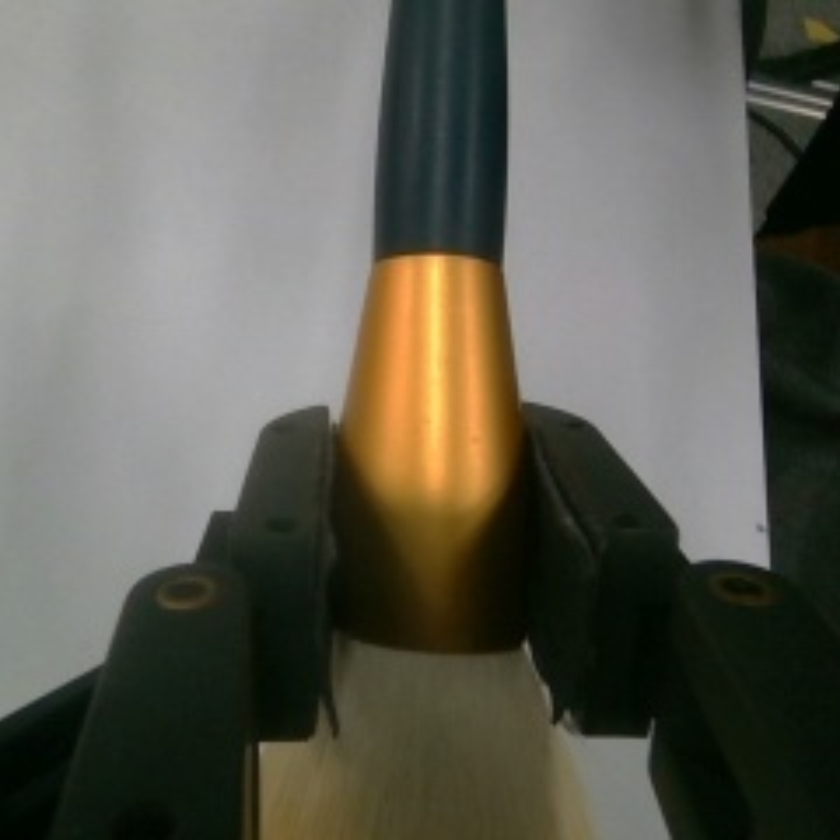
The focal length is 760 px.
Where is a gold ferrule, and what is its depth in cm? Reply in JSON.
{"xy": [428, 474], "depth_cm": 7.5}
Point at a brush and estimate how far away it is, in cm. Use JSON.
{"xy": [446, 519], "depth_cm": 7.5}
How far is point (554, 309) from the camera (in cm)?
22.3
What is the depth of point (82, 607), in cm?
17.3
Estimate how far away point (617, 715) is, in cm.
6.9
